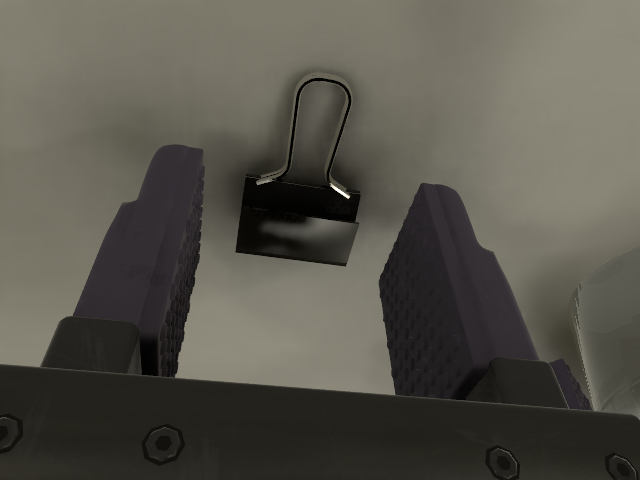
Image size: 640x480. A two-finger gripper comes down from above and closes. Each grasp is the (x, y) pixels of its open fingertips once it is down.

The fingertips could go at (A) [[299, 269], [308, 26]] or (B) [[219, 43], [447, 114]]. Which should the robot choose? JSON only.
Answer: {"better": "A", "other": "slips"}

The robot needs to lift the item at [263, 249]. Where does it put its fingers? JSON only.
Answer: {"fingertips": [[196, 177], [394, 219]]}

